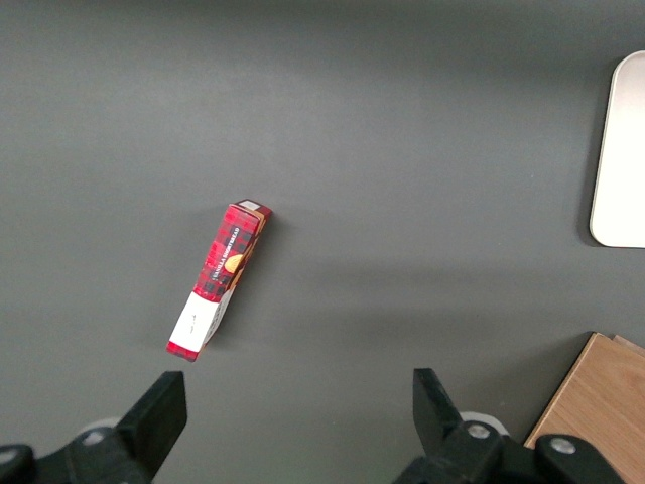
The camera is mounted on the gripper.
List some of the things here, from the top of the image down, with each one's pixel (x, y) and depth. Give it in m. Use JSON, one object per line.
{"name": "white tray", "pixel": [618, 213], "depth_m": 0.563}
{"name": "red plaid box", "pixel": [227, 257], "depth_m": 0.482}

